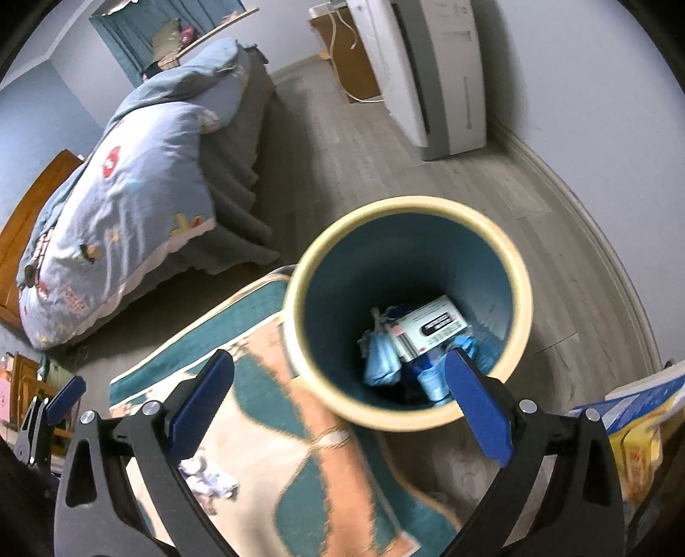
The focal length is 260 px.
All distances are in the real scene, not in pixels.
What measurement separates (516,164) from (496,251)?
1.904 ft

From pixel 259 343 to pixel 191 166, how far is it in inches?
12.27

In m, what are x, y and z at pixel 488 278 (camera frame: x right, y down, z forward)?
(0.181, -0.003, 0.282)

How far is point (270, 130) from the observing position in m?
1.218

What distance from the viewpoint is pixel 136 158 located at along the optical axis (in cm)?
32.4

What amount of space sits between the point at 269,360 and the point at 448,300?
1.012 feet

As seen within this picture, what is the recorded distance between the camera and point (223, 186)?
22.15 inches

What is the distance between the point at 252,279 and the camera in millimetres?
688

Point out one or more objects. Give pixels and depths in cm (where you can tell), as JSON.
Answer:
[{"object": "crumpled white tissue", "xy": [208, 476], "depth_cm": 23.7}, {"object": "white box", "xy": [433, 328], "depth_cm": 40.2}, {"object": "crumpled blue glove", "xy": [465, 345]}, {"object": "blue face mask", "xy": [381, 360], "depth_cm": 36.6}]

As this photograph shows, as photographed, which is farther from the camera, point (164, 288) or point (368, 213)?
point (164, 288)

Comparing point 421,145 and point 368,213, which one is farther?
point 421,145

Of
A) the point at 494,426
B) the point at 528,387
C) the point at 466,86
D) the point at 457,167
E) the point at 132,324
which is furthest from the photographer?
the point at 132,324

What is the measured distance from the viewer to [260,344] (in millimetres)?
313

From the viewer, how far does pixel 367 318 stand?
43.4 centimetres

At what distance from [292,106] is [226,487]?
173.3 centimetres

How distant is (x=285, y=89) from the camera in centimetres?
163.9

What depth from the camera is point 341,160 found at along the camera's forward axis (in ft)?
2.769

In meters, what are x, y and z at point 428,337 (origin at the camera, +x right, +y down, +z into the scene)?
(0.141, 0.089, 0.393)
